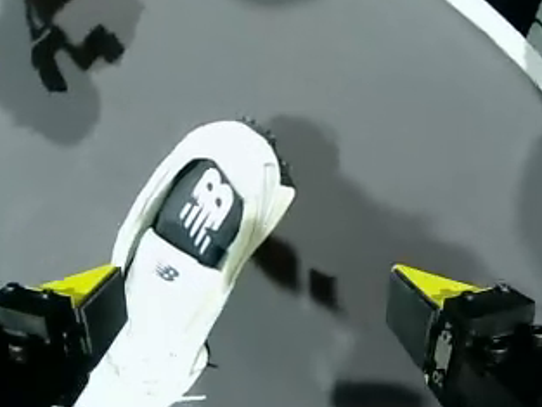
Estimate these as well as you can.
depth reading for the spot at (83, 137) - 31 centimetres
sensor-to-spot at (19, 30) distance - 31 centimetres
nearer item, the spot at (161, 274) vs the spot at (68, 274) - the spot at (161, 274)
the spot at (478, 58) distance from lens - 31 centimetres
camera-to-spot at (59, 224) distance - 31 centimetres
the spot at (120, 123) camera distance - 31 centimetres
